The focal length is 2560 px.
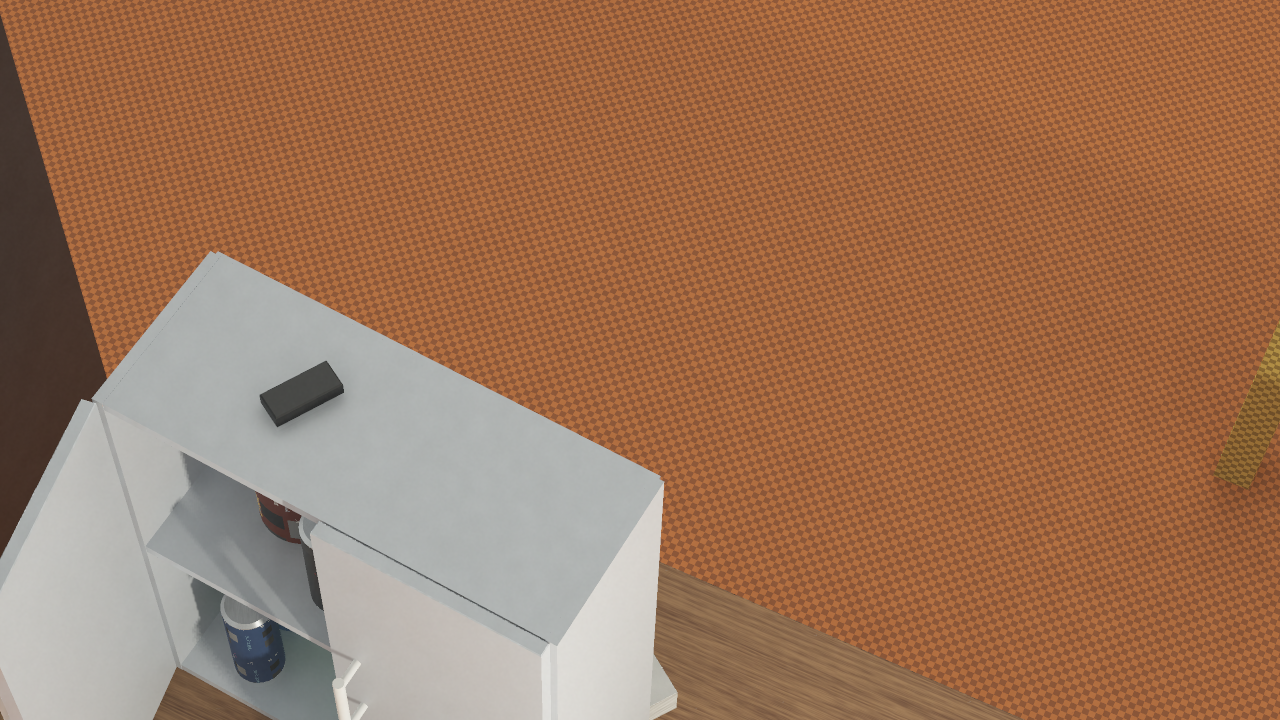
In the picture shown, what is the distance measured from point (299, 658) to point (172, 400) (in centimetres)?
53.1

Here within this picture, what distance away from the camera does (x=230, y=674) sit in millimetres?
2662

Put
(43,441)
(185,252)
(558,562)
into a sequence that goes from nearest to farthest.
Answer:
1. (558,562)
2. (43,441)
3. (185,252)

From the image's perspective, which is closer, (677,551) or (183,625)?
(183,625)

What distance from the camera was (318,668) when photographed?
266.8 cm

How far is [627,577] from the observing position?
2228 millimetres

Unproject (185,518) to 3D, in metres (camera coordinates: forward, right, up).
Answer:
(2.459, -0.436, -0.152)

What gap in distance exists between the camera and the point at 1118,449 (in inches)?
149.93

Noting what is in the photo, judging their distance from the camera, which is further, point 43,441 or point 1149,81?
point 1149,81

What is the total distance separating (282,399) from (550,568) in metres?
0.28

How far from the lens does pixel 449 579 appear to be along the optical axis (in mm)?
2137

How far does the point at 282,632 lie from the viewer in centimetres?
268.9

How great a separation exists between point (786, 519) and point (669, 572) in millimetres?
1001

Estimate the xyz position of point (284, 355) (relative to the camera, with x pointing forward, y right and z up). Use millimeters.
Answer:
(2249, -312, 4)

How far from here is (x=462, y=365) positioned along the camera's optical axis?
385.9 cm

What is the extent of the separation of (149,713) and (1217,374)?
189.6cm

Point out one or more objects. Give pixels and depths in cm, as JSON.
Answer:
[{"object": "block", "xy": [301, 393], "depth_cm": 221.1}]

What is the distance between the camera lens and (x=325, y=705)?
264.6 centimetres
